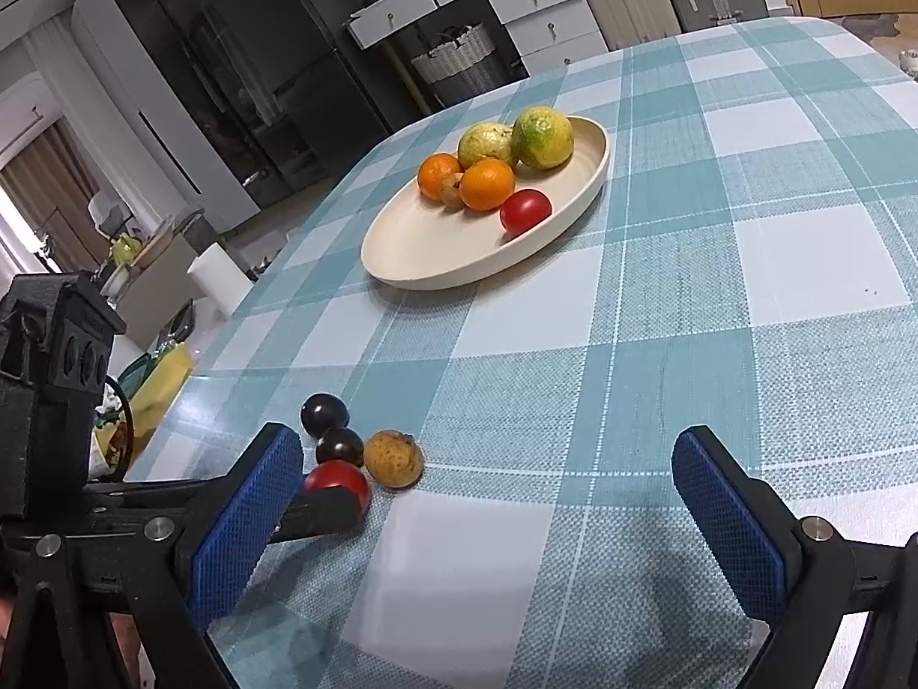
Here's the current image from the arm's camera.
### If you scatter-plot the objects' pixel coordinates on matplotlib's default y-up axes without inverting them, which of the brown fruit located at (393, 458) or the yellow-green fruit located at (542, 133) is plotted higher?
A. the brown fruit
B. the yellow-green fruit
A. the brown fruit

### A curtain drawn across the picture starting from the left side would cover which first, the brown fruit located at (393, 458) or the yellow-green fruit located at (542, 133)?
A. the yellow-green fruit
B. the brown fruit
B. the brown fruit

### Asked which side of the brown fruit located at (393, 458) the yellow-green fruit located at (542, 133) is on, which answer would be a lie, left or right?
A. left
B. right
A. left

